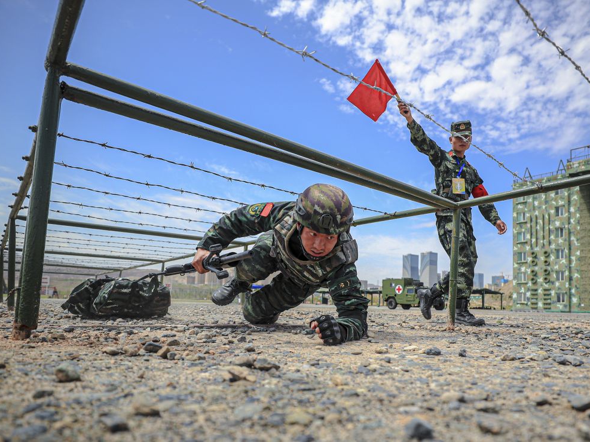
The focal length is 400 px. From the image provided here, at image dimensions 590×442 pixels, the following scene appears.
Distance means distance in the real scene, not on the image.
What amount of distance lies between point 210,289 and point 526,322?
2915 cm

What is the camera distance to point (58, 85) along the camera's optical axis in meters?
2.18

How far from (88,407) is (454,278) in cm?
364

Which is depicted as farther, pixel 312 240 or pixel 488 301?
pixel 488 301

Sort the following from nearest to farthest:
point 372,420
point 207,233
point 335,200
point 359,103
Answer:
point 372,420, point 335,200, point 207,233, point 359,103

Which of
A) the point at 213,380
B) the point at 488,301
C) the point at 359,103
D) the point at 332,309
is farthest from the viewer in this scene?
the point at 488,301

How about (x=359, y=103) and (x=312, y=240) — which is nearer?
(x=312, y=240)

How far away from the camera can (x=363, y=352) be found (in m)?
2.28

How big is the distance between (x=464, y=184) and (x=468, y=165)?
470 millimetres

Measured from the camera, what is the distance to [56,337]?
233cm

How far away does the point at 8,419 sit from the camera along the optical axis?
1.04 metres

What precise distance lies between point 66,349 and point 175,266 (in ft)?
5.54

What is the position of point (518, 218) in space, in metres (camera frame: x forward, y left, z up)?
(34.60, -19.59, 0.18)

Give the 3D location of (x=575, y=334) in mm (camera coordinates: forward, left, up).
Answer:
(3882, -2767, -1116)

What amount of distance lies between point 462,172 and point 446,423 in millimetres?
4162

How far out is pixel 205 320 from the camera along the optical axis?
456cm

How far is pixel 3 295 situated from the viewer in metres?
8.35

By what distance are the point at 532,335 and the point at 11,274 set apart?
6.69 meters

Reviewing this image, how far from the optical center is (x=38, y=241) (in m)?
2.18

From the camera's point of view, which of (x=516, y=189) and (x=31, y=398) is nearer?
(x=31, y=398)

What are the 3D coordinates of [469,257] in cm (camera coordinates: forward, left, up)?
(457, -202, -42)

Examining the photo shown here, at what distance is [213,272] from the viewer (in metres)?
3.07

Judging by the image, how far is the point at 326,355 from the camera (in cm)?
217
